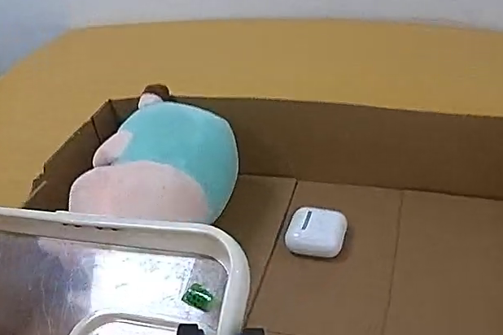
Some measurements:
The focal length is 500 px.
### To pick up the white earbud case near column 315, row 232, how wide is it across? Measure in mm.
47 mm

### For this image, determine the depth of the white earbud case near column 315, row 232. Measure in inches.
14.6 in

